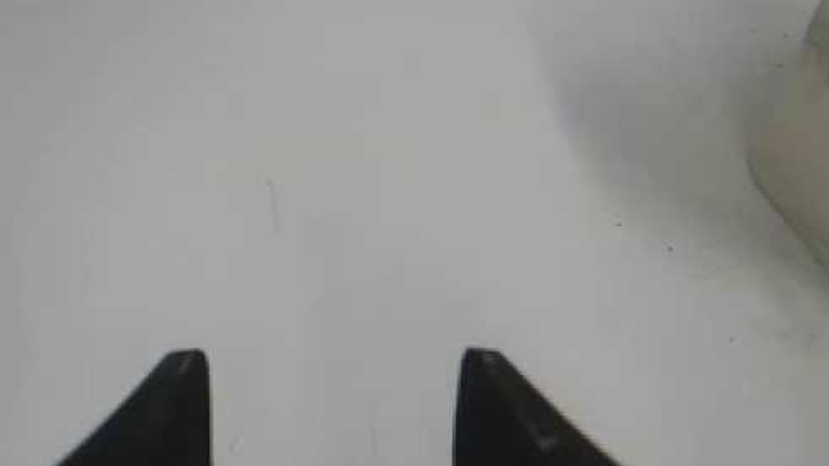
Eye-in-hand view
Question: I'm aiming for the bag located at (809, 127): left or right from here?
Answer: The answer is right.

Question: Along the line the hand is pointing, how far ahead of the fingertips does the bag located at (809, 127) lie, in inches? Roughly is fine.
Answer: Roughly 11 inches.

